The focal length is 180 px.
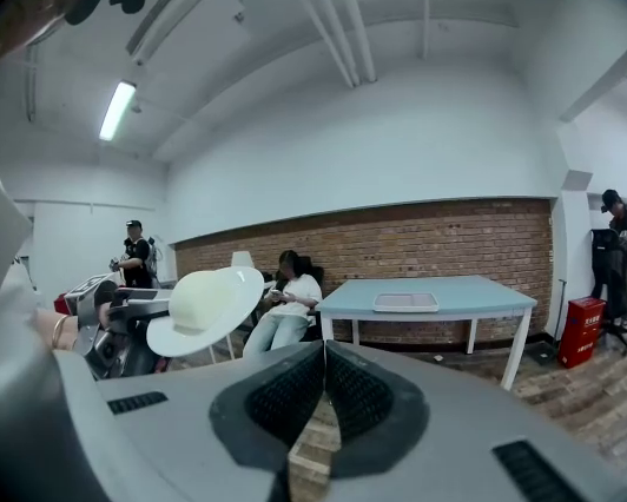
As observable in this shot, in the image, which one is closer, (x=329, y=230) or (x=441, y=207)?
(x=441, y=207)

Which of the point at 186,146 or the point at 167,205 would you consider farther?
the point at 167,205

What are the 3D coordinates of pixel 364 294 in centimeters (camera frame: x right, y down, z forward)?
(35.2, 29.8, 117.6)

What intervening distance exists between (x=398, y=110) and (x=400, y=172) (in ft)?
2.204

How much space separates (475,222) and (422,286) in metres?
0.842

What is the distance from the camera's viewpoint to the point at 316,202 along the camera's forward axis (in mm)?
1735

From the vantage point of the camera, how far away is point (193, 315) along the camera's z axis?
0.162 meters

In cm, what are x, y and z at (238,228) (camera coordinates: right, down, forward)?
(-96.7, -29.6, 221.6)

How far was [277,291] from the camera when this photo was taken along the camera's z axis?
144.4 centimetres

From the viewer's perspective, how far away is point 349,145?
1.566 meters

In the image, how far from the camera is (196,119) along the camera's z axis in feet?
6.999

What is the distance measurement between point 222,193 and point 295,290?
178.6cm

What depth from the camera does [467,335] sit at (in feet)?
3.998

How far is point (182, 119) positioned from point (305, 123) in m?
2.086

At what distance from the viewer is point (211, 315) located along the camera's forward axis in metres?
0.169

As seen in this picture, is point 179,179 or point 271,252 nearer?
point 271,252

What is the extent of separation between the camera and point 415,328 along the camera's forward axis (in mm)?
1452

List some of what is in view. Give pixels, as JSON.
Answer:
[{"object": "table", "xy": [423, 291]}, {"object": "hat", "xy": [204, 303]}]
